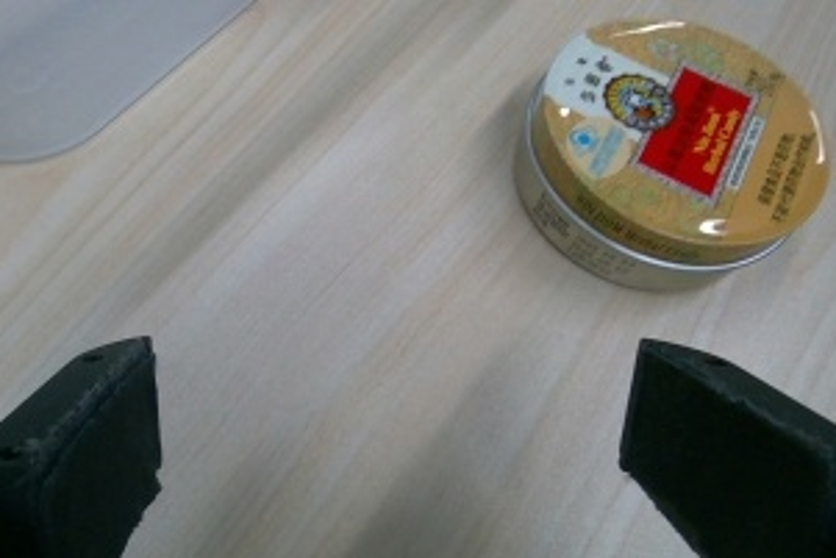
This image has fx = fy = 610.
Prompt: What gripper opening do I need for the round gold candy tin (mm)?
Response: 68 mm

Prompt: Give the depth of the round gold candy tin relative to the camera. Report lengths in mm.
Response: 140 mm

